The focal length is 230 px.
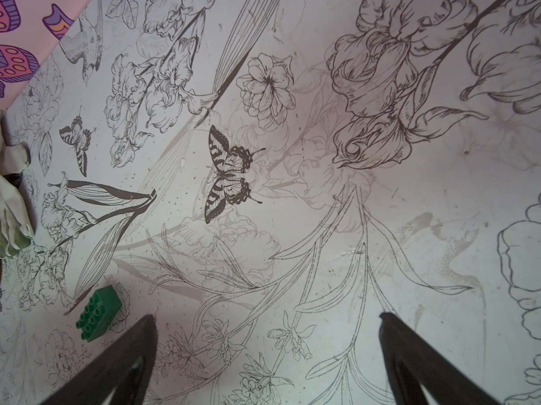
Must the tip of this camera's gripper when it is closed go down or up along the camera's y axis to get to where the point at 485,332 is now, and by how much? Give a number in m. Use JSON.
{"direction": "down", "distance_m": 0.027}

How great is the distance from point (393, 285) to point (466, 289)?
0.041 metres

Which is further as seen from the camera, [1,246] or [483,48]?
[1,246]

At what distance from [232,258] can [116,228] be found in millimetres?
181

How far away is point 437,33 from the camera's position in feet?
0.492

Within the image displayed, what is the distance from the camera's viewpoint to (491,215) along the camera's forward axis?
14.3cm

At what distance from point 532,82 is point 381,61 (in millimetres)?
84

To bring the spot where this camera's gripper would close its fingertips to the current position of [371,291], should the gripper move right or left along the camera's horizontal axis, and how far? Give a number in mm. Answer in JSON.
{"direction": "right", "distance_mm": 76}

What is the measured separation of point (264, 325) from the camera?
0.210m

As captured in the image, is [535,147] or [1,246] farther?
[1,246]

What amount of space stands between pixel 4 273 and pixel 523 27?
77.6 cm

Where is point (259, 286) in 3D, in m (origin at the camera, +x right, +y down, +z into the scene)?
(-0.010, 0.071, 0.211)

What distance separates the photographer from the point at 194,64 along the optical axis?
0.234 m

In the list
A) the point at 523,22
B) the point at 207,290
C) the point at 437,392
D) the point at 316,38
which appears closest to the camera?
the point at 437,392

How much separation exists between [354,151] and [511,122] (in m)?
0.089

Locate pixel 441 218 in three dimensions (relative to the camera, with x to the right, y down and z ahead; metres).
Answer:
(0.113, 0.010, 0.153)

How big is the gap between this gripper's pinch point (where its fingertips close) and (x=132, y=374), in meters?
0.052

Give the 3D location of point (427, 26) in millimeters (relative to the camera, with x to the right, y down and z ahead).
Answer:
(105, -110, 152)

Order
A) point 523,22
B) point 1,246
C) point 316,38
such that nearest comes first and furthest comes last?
point 523,22
point 316,38
point 1,246

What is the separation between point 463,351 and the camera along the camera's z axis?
15.1 centimetres

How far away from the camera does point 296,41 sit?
18.9cm

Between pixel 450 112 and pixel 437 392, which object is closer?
pixel 437 392

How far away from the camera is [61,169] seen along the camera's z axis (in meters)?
0.348

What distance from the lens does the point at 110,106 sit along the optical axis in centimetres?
29.4

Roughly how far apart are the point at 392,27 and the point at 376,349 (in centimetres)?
21.8

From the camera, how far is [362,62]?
16.9 cm

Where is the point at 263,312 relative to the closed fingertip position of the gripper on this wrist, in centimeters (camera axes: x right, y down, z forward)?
(-0.5, 4.5, 11.4)
